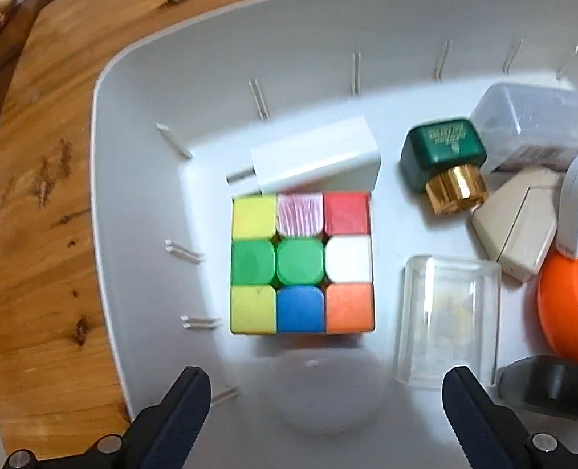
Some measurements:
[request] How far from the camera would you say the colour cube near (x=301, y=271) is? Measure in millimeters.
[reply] Close to 127 mm.
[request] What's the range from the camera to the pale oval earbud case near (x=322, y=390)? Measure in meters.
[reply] Estimated at 0.163 m.
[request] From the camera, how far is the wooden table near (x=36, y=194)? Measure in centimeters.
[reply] 23.1 cm.
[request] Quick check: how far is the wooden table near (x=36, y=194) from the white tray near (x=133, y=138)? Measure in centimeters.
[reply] It's about 15.2 cm.
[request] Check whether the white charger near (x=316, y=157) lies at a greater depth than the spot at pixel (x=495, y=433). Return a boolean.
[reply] true
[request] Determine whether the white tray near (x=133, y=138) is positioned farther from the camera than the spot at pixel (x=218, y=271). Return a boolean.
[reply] false
